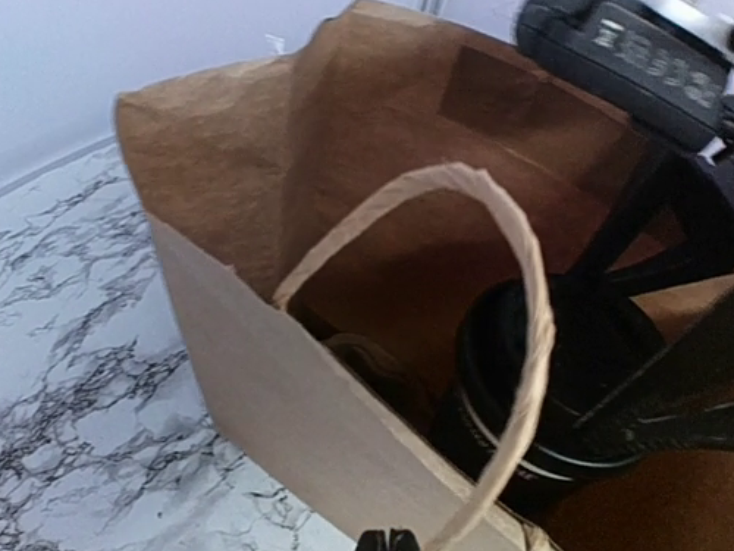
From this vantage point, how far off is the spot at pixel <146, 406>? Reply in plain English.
Close to 380 millimetres.
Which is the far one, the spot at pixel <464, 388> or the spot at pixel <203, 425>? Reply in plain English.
My answer is the spot at pixel <203, 425>.
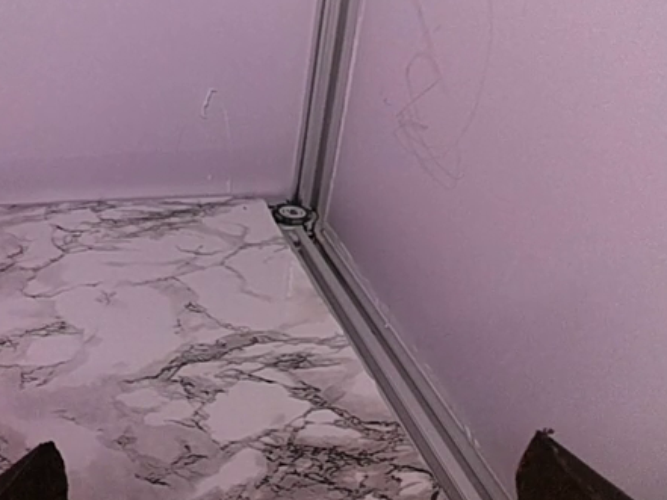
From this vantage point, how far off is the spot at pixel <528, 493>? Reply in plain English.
Close to 95 millimetres.
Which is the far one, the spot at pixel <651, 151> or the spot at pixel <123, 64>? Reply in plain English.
My answer is the spot at pixel <123, 64>.
